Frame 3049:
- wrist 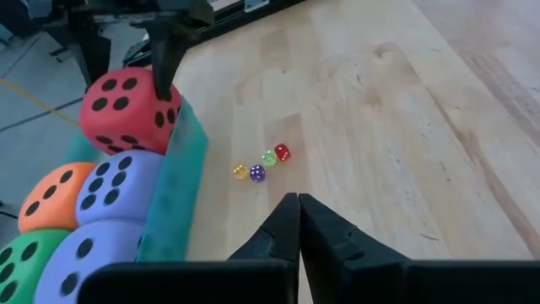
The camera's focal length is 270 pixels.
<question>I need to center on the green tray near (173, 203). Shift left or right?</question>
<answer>left</answer>
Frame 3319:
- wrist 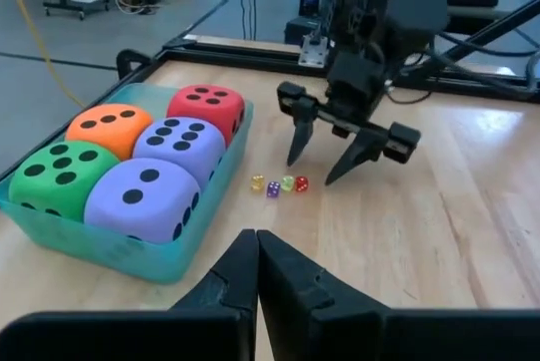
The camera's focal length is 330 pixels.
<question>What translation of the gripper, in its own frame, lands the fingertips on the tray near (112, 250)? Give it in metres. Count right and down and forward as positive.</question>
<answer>(-0.104, 0.087, 0.136)</answer>
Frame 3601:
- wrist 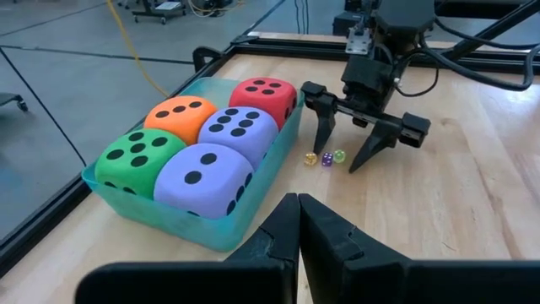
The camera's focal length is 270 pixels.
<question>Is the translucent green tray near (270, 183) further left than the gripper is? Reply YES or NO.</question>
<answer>YES</answer>
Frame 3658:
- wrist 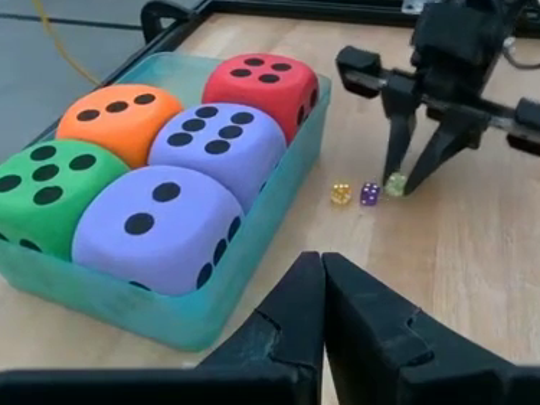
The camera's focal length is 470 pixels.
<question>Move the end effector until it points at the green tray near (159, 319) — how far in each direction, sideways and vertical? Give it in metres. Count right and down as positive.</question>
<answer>(-0.077, 0.104)</answer>
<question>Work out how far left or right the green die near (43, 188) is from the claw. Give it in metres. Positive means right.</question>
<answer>-0.152</answer>
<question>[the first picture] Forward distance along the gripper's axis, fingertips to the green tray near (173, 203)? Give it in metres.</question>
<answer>0.140</answer>
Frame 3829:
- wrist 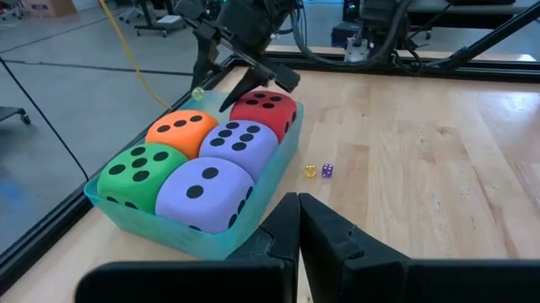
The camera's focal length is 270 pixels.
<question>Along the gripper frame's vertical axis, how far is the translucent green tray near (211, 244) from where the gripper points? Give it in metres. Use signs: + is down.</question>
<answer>0.109</answer>
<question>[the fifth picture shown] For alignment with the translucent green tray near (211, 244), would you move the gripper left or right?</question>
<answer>left</answer>
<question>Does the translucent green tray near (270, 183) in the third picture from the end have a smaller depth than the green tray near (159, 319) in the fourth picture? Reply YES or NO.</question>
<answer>NO</answer>
